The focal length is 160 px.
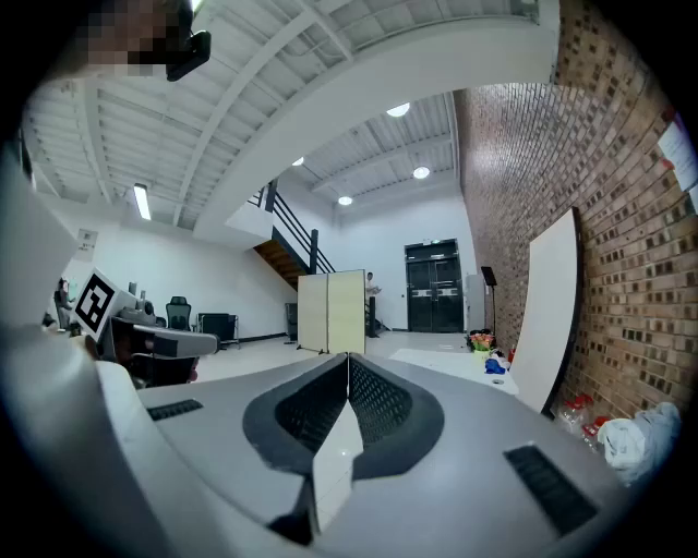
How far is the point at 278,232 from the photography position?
3871 mm

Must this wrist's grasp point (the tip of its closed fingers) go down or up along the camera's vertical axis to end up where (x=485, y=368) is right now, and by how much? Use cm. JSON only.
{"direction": "down", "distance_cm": 51.7}

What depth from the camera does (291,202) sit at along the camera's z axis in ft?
18.08

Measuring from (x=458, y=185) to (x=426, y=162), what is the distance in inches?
60.87

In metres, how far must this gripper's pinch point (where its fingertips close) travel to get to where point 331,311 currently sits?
3.50

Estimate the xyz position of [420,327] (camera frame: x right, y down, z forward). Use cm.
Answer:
(258.3, 191.3, 558.9)

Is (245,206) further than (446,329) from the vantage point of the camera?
No

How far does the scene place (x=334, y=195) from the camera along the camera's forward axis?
23.745 ft

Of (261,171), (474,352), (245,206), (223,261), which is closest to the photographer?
(474,352)

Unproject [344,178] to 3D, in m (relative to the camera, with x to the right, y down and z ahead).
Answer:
(-0.212, -3.701, 5.737)

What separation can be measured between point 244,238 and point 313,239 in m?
1.96

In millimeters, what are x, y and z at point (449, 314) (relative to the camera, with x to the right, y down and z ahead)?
(3469, 1361, 5111)

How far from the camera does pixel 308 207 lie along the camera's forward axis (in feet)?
20.41

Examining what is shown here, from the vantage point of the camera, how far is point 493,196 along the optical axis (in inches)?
88.87

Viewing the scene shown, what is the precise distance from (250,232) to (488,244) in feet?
17.24

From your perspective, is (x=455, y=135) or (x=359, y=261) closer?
(x=455, y=135)

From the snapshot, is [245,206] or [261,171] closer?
[261,171]

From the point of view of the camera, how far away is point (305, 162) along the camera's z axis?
5.21 meters

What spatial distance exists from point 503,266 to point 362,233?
5584 mm

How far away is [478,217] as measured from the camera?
11.943ft

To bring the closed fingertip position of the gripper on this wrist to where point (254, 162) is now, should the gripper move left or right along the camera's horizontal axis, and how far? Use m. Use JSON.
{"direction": "left", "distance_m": 0.948}

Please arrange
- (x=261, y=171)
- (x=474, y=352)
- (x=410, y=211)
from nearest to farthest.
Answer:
(x=474, y=352) → (x=261, y=171) → (x=410, y=211)

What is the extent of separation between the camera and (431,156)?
474.6cm

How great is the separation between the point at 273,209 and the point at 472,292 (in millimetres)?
5829

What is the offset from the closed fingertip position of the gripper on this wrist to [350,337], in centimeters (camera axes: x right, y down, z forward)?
(2.7, 121.0, 311.1)

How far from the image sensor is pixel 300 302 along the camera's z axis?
393.3 cm

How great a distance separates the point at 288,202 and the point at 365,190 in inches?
138.29
